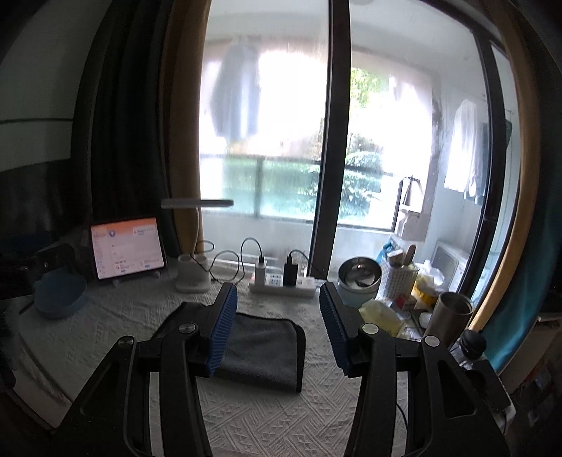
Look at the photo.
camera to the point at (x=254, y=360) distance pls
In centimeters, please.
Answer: The point at (x=254, y=360) sits about 35 centimeters away.
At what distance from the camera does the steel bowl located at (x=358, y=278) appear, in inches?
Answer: Close to 21 inches.
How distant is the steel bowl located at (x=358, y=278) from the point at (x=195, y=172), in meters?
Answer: Roughly 0.55 meters.
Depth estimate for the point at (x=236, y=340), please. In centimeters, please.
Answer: I'd estimate 40 centimeters.
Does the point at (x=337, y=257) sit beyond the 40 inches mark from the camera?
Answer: No
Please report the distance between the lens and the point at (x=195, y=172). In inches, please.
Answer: It's about 23 inches away.
